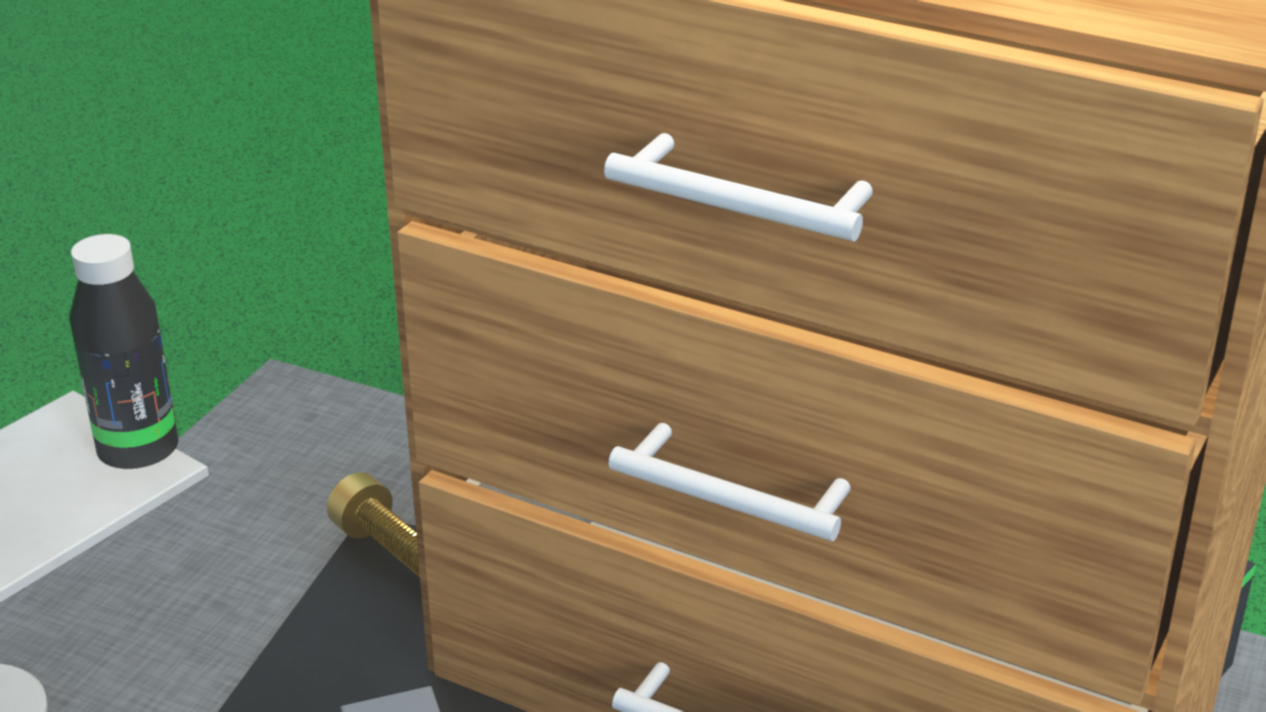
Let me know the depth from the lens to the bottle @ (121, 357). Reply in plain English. The camera is 99.3 centimetres from the bottle @ (121, 357).
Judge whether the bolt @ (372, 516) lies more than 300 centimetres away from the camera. no
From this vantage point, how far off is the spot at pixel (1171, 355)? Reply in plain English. Approximately 72.5 centimetres.
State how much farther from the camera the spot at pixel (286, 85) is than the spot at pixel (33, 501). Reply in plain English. About 228.2 centimetres.
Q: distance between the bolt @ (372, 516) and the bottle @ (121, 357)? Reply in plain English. Around 21.7 centimetres, point to point.
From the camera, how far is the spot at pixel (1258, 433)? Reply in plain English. The camera is 83.5 centimetres from the spot at pixel (1258, 433).
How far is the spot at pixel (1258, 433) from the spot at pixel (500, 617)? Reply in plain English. My estimate is 40.3 centimetres.
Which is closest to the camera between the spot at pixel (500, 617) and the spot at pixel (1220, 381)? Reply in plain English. It's the spot at pixel (1220, 381).
